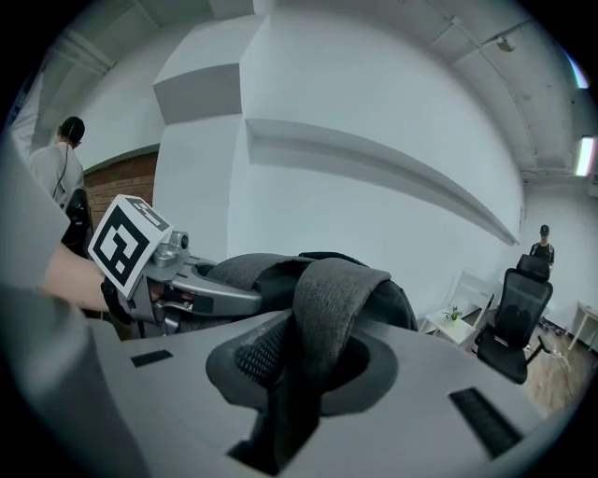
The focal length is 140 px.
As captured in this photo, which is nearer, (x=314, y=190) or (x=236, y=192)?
(x=236, y=192)

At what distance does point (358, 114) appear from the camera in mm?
501

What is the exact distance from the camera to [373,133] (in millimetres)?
523

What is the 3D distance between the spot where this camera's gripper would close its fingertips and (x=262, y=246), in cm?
65.8

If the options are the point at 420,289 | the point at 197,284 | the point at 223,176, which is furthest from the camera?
the point at 420,289

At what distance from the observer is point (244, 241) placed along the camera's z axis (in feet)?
2.339

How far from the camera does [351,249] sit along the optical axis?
0.792 metres

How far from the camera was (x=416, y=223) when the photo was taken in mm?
814

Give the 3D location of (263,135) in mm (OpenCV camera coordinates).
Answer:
(-187, -518, 600)

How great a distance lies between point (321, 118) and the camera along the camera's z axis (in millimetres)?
491

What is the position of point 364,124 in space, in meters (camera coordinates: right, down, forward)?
(0.290, -0.530, 0.513)

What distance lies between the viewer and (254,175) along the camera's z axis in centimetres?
64.8

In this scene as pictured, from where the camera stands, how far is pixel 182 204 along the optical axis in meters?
0.477

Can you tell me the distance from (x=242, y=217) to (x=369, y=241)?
717 millimetres

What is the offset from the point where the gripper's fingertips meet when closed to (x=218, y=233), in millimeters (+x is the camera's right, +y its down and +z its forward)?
(-326, -76, 411)

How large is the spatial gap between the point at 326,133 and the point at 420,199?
2.534 ft

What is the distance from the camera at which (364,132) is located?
1.702ft

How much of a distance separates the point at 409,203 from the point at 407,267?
1.484 feet

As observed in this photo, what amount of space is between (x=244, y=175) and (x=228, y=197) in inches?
6.85

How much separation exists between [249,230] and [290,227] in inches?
8.22

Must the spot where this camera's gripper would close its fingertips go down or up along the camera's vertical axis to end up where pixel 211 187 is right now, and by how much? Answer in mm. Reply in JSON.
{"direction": "up", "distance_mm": 258}

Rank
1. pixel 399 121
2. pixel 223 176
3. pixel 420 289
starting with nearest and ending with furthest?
pixel 223 176 < pixel 399 121 < pixel 420 289

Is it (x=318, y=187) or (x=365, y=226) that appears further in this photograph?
(x=365, y=226)

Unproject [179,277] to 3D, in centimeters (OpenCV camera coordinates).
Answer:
(-12.6, 3.9, 11.7)

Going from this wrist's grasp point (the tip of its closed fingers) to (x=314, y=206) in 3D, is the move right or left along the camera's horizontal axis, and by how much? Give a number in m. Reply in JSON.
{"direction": "right", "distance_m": 0.073}

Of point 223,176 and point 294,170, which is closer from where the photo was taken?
point 223,176

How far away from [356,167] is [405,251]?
0.654m
